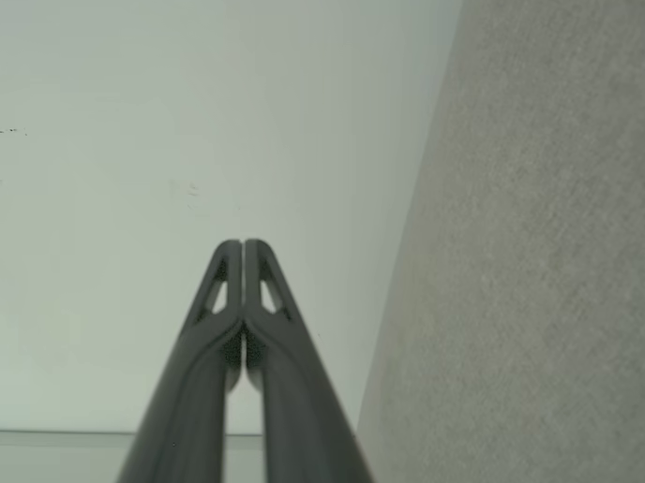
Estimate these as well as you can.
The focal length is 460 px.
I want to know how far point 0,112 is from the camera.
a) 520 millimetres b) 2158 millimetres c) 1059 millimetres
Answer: a
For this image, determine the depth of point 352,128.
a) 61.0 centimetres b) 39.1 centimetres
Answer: a
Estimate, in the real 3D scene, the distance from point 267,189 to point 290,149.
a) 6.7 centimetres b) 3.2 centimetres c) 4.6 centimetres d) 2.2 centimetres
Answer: a
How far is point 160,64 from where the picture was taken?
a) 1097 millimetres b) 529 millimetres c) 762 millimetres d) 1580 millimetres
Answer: b
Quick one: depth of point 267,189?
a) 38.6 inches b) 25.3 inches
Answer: b
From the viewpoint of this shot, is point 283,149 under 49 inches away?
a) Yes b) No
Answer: a
